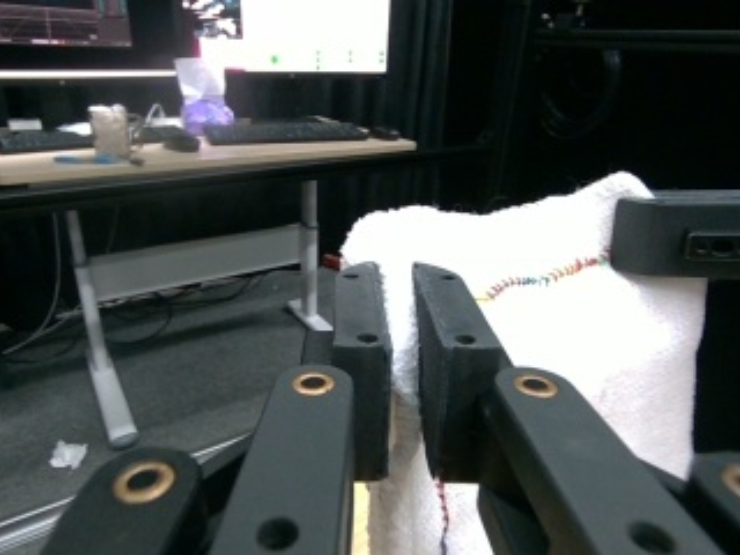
Of the spot at (x=77, y=163) and the spot at (x=114, y=285), the more remote from the camera is the spot at (x=114, y=285).
Comparing the desk near (x=202, y=158) with the spot at (x=61, y=292), the object at greater depth is the spot at (x=61, y=292).
Between the spot at (x=544, y=65) and the spot at (x=31, y=186), the one that lies farther from the camera is the spot at (x=544, y=65).
